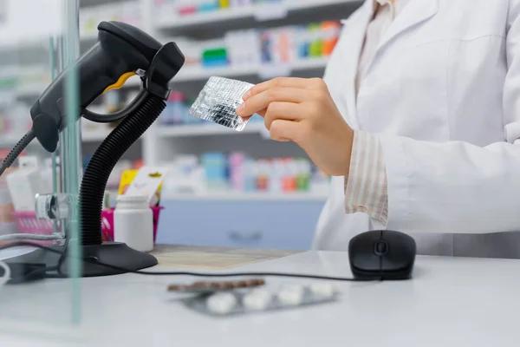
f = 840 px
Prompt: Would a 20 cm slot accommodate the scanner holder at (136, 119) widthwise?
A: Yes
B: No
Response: A

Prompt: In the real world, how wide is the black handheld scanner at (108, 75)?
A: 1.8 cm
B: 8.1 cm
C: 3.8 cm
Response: B

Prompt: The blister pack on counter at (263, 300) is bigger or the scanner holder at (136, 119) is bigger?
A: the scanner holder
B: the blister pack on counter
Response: A

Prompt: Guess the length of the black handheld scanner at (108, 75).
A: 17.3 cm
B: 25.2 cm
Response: A

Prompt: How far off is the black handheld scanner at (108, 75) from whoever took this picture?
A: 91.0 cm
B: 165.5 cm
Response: A

